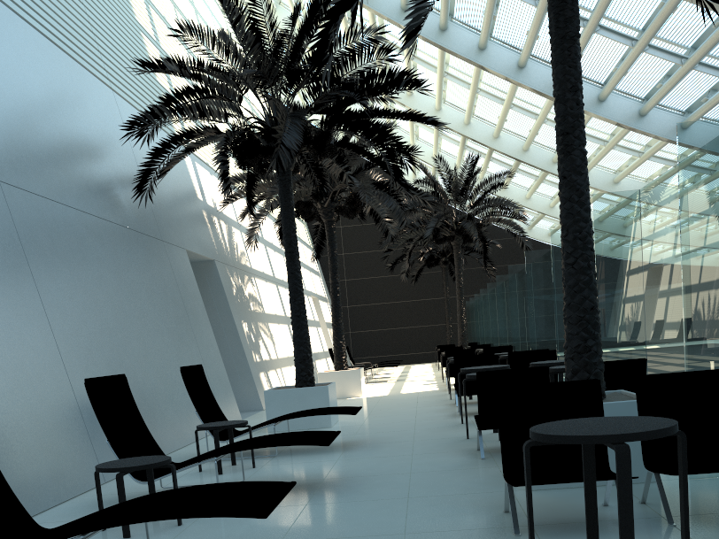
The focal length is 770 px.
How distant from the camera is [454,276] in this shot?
35.5 m

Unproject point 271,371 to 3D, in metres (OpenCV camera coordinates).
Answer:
(-2.09, 2.38, 18.24)

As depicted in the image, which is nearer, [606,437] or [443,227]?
[606,437]

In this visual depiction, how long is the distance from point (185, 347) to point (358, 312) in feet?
81.3

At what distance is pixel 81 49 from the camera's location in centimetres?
1271

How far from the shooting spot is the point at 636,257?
8.65 m

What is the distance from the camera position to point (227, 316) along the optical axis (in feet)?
53.7

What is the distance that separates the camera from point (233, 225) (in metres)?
19.7

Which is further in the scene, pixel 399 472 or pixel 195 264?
pixel 195 264

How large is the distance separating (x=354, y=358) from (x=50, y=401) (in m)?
29.6

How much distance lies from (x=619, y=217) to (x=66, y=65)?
7921 millimetres

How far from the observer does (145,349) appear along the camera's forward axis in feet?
34.9

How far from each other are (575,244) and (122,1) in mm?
12841

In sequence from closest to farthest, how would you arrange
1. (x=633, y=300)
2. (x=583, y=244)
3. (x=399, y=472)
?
(x=583, y=244), (x=399, y=472), (x=633, y=300)

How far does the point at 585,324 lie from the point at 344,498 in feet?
7.95

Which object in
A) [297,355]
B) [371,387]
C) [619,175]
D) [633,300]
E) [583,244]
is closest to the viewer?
[583,244]

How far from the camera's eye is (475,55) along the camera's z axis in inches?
727

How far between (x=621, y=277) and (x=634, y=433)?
18.6ft

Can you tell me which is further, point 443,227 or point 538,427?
point 443,227

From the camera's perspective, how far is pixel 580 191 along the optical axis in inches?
253

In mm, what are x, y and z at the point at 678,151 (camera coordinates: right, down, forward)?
(2332, -838, 5912)

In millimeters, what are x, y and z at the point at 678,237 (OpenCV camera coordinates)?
(2998, -290, 7436)

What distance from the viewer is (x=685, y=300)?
581cm
